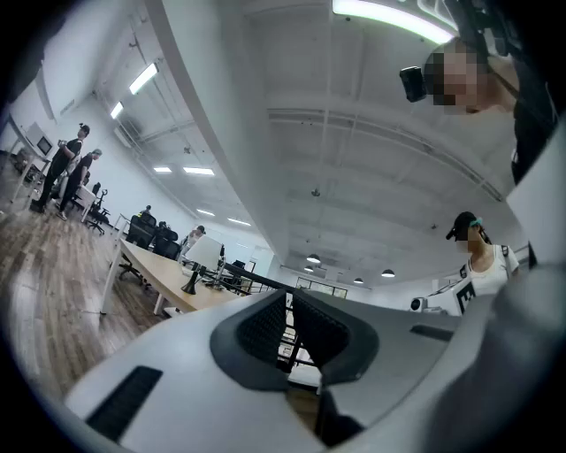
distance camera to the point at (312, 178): 3.27 m
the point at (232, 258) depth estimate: 6.11 m
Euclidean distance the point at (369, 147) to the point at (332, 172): 1.01 m
